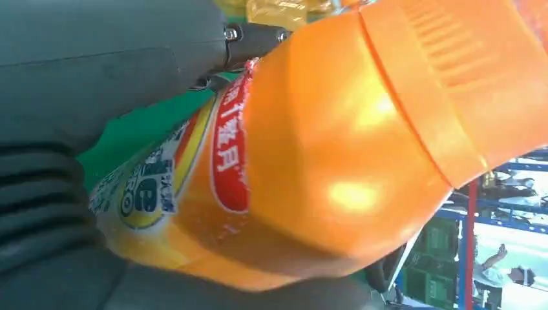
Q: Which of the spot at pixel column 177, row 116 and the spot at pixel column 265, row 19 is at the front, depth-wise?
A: the spot at pixel column 177, row 116
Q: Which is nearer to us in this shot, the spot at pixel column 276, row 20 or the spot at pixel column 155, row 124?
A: the spot at pixel column 155, row 124
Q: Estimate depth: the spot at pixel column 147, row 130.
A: ~10.5 in
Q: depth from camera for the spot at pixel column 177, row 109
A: ~11.4 in
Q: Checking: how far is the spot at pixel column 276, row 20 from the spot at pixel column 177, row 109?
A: ~8.2 in
